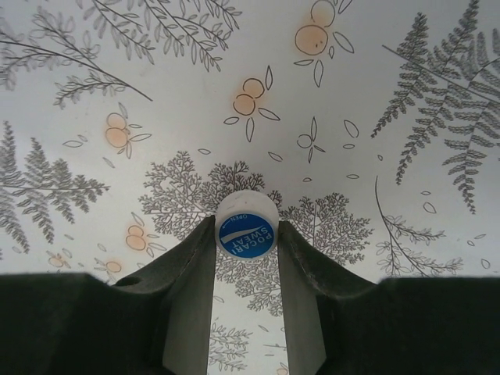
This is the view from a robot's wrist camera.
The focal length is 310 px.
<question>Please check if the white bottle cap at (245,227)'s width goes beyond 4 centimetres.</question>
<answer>Nope.</answer>
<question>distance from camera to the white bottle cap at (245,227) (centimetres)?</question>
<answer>13.5</answer>
